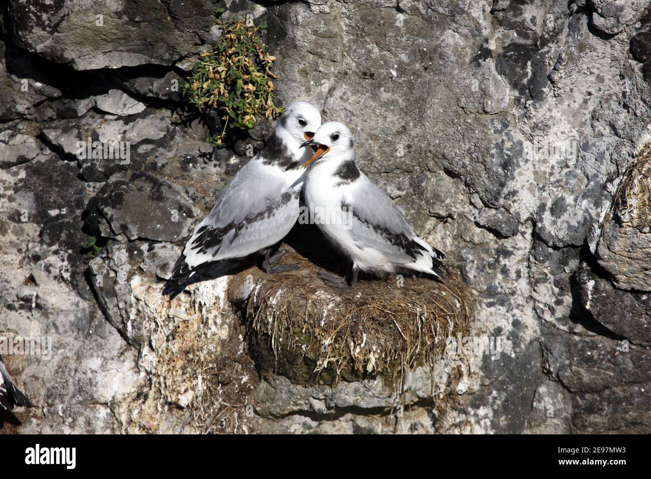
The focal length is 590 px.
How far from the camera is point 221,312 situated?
16.5ft

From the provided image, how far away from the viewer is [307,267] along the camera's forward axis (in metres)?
5.30

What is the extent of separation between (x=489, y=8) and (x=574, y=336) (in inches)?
110

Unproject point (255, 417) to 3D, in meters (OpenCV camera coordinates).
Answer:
(-0.61, 1.55, 5.15)

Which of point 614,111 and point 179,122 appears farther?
point 179,122

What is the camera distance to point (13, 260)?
5.26 metres

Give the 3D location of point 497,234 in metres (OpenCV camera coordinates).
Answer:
(1.48, -0.04, 5.07)

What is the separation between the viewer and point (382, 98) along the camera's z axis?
5094mm

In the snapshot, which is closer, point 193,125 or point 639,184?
point 639,184

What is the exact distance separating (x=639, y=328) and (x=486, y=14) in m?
2.78

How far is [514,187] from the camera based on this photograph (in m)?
4.91

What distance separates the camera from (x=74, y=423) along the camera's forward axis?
503 cm

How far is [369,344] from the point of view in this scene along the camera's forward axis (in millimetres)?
4559

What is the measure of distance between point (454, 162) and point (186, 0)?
8.62 feet

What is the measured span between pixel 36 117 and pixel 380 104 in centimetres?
315

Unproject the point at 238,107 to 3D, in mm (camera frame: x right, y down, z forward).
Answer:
(-763, -1148, 5152)

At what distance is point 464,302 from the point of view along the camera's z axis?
16.3ft

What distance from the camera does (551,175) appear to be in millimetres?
4812

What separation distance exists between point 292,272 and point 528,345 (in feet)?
7.00

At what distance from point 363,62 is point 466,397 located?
3034 mm
